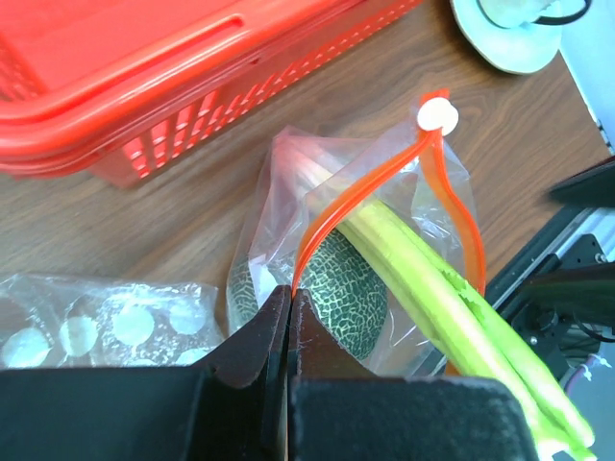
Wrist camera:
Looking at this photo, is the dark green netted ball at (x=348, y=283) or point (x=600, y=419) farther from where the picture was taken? point (x=600, y=419)
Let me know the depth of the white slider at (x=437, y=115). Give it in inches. 6.6 in
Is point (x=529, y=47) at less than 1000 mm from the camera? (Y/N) Y
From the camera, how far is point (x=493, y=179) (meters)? 0.461 m
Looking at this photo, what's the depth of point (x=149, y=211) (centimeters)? 30.9 cm
